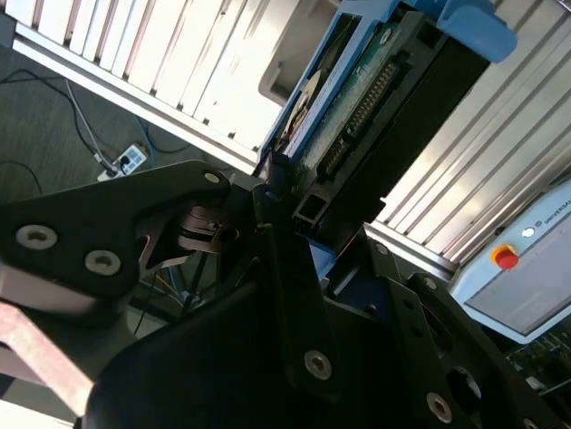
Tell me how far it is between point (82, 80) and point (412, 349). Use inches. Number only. 21.4
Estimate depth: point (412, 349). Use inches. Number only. 3.3
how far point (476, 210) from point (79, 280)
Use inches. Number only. 23.8
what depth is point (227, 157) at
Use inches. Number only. 20.9
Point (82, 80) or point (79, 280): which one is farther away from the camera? point (82, 80)
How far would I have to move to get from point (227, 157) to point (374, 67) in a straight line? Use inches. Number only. 17.3
